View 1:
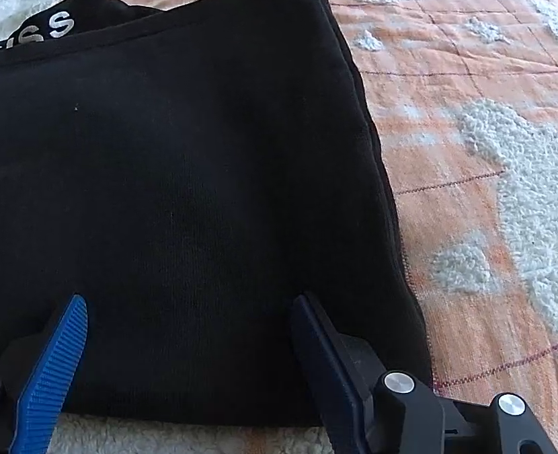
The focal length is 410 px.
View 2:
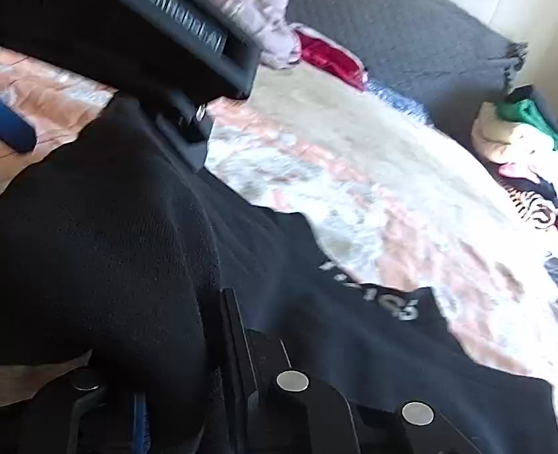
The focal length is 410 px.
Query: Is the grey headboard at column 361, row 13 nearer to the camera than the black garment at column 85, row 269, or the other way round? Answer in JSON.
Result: {"value": "black garment"}
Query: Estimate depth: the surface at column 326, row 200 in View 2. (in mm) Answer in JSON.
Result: {"value_mm": 444}
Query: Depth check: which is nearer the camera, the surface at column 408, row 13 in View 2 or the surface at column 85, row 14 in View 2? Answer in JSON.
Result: {"value": "surface at column 85, row 14 in View 2"}
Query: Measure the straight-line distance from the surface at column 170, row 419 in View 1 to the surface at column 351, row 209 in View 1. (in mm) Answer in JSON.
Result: {"value_mm": 82}
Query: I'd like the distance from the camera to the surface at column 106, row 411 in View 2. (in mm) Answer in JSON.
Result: {"value_mm": 73}
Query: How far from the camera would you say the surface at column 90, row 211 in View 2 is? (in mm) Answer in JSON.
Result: {"value_mm": 96}
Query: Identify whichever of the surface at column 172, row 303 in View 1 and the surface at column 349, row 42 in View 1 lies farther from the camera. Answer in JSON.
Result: {"value": "surface at column 349, row 42 in View 1"}
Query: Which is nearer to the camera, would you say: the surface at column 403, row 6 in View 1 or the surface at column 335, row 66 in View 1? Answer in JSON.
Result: {"value": "surface at column 335, row 66 in View 1"}
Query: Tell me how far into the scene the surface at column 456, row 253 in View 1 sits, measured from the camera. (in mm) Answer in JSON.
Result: {"value_mm": 138}
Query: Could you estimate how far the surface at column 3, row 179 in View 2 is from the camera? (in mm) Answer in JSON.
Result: {"value_mm": 217}
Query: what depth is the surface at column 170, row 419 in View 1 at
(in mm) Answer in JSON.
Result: {"value_mm": 106}
